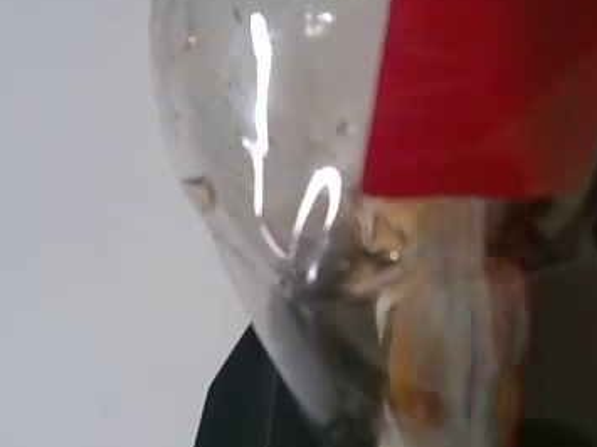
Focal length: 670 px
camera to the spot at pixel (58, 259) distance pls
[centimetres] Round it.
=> roughly 31 centimetres
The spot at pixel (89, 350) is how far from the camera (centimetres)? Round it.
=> roughly 32 centimetres
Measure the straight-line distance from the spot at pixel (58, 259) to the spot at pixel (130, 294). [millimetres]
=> roughly 36 millimetres
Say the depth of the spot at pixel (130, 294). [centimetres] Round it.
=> roughly 31 centimetres
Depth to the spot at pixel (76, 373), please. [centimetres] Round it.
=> roughly 32 centimetres
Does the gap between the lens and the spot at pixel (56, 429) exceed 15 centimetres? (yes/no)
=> yes
